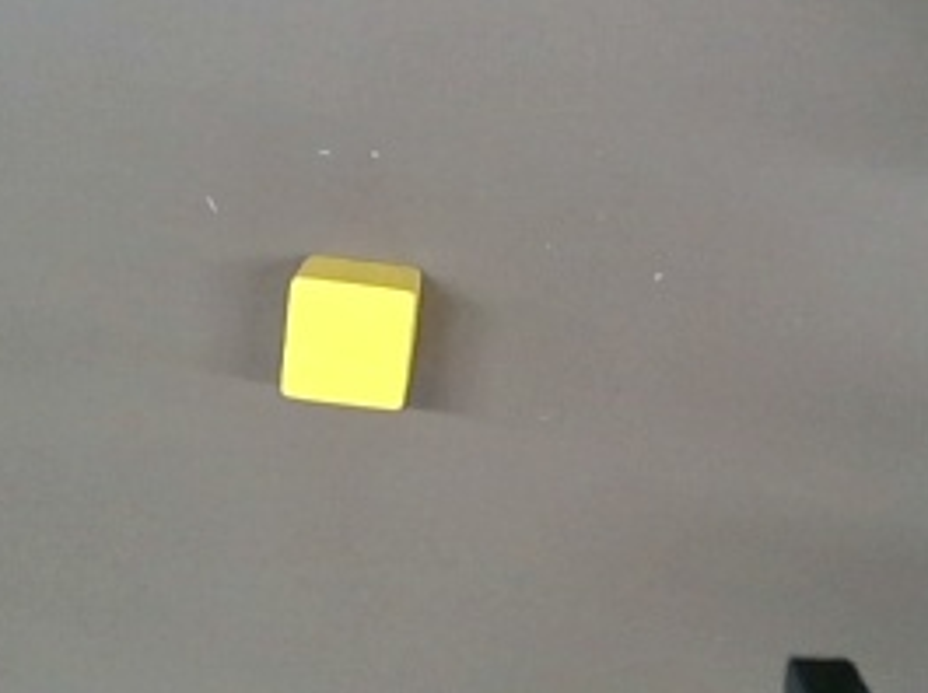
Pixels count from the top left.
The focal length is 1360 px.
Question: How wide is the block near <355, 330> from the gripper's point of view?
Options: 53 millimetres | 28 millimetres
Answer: 53 millimetres

